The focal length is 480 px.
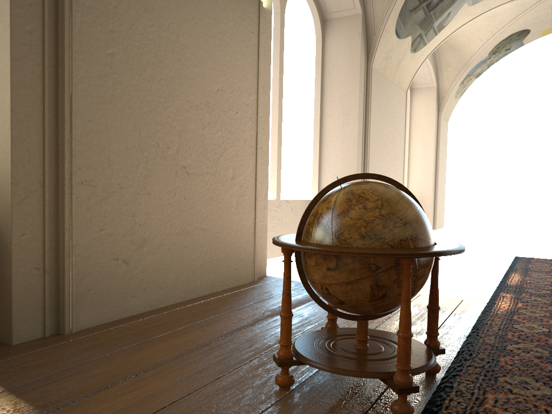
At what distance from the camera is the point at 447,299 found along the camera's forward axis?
596cm

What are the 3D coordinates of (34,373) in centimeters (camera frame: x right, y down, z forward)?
(-168, 109, 332)

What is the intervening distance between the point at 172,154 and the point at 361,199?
2950mm

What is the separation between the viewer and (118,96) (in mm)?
4619

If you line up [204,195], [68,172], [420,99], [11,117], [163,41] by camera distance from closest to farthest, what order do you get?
[11,117], [68,172], [163,41], [204,195], [420,99]

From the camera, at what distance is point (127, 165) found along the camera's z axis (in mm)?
4758

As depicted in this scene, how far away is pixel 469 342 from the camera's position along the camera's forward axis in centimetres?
416

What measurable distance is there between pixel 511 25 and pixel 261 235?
1277cm

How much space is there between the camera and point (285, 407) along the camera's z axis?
114 inches

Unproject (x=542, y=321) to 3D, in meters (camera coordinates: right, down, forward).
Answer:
(2.76, 1.08, 4.95)

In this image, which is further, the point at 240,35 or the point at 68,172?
the point at 240,35

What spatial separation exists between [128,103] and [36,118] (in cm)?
96

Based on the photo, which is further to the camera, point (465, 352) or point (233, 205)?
point (233, 205)

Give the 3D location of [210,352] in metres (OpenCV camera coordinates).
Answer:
(-0.53, 1.09, 3.84)

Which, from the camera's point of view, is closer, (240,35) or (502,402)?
(502,402)

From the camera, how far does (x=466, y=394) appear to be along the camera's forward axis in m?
3.08

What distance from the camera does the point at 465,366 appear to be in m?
3.58

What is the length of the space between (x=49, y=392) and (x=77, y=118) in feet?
7.72

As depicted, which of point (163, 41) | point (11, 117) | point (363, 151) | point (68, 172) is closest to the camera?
point (11, 117)

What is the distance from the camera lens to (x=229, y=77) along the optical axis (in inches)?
243

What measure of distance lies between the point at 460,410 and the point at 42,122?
12.6 ft

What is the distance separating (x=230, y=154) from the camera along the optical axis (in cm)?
628

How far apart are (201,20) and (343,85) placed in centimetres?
566
